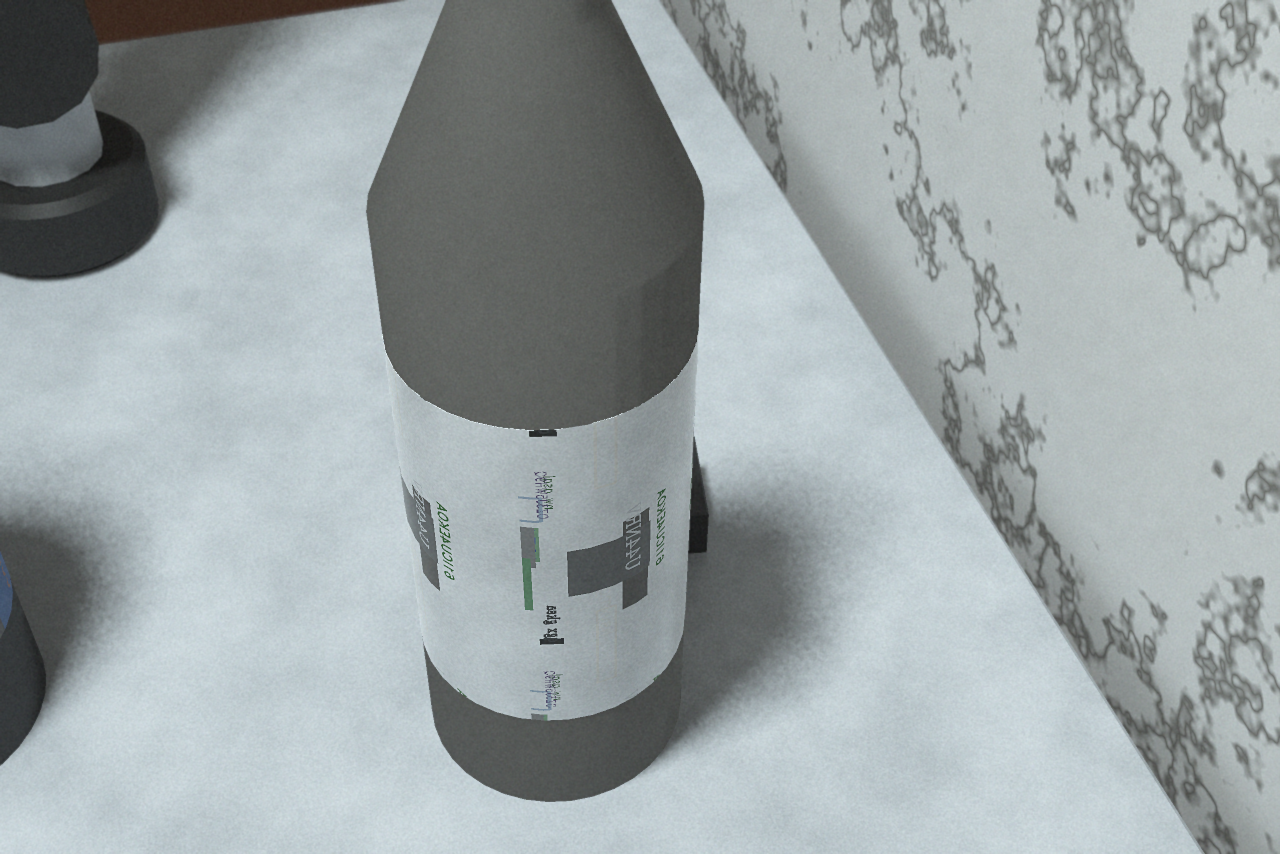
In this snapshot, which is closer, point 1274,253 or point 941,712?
point 1274,253

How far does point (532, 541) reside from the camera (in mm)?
387

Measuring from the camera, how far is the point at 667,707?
46.7 cm

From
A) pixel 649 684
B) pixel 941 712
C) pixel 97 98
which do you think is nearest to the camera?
pixel 649 684

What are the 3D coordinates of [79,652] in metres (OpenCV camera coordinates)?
(-0.175, 0.070, 0.503)

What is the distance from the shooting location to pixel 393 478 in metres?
0.558

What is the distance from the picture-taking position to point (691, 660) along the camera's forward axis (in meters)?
0.503

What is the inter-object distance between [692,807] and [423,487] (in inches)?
5.40

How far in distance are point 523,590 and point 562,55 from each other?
14.1 cm

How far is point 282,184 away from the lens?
0.681m

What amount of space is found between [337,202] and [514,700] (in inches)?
12.04

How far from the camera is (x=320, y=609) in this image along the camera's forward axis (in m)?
0.516

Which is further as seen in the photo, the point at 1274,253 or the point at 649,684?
the point at 649,684

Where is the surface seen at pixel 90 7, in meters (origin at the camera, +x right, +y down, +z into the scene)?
(-0.669, -0.511, 1.965)

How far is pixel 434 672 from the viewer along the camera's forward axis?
17.88 inches

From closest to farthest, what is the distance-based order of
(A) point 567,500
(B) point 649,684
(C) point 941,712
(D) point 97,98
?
1. (A) point 567,500
2. (B) point 649,684
3. (C) point 941,712
4. (D) point 97,98

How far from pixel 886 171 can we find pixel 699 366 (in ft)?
0.341

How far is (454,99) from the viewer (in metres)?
0.326

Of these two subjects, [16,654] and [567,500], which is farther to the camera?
[16,654]

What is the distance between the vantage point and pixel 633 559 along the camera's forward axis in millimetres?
403

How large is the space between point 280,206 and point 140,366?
0.106 meters

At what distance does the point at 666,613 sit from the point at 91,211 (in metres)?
0.315

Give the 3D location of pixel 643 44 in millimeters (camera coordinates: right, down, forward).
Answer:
(2, -181, 765)
